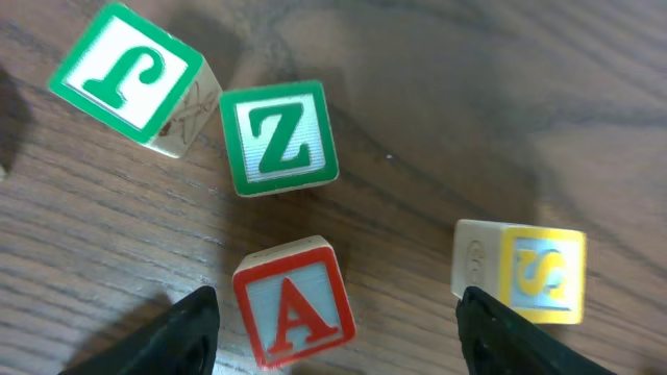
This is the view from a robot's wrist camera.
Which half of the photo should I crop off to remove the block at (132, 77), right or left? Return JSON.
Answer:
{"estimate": "left"}
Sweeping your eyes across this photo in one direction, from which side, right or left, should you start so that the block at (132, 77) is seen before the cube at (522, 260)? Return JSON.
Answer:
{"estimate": "left"}
